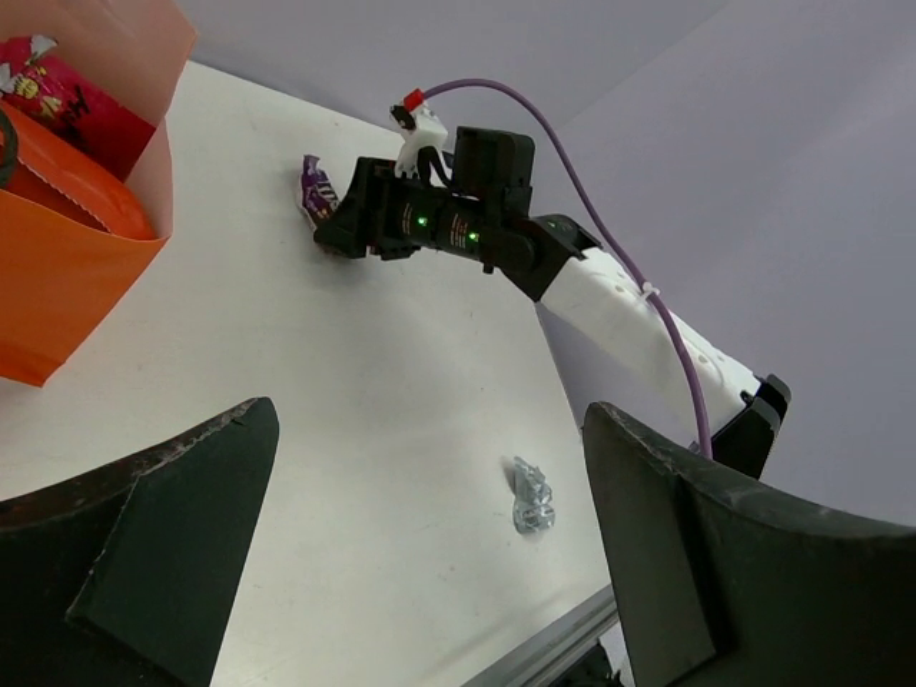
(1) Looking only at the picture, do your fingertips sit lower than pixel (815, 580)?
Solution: No.
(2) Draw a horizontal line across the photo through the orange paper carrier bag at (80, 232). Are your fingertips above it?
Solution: No.
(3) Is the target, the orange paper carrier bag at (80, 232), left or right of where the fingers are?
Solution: Left, that's it.
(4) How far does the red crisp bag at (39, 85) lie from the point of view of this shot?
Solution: Its depth is about 11.1 inches.
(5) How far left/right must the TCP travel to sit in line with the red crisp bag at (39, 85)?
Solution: It's 8.0 inches to the left.
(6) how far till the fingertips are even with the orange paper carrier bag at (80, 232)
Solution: Looks like 3.3 inches.
